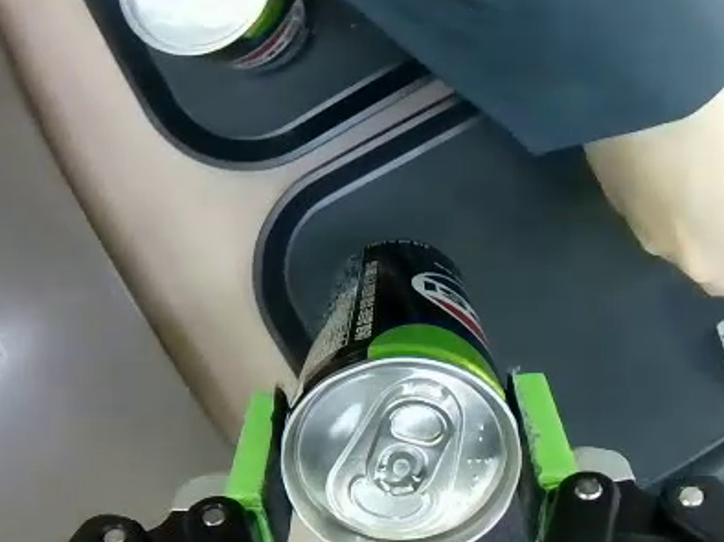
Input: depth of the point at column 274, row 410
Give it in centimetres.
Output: 14.6cm.
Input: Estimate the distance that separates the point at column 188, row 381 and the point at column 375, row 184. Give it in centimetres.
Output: About 15.2cm, straight-line.
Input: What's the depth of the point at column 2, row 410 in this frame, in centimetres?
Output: Maybe 37.2cm.
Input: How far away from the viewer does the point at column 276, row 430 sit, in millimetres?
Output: I'd estimate 138mm.
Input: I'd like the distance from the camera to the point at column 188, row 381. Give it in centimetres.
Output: Roughly 36.3cm.
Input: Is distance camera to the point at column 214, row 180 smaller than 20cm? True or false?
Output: False
